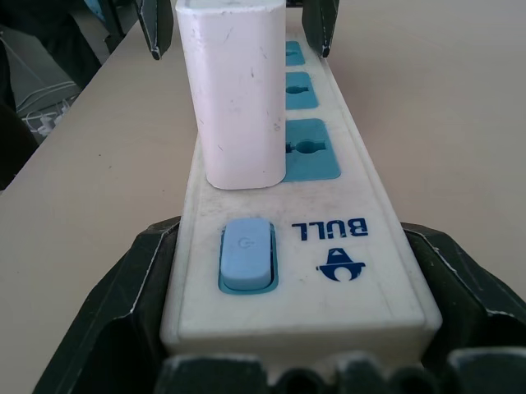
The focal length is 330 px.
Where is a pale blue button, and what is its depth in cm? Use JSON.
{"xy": [247, 249], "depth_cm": 7.0}
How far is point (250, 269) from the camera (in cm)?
6.7
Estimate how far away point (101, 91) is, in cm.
22.6
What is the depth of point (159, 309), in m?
0.065
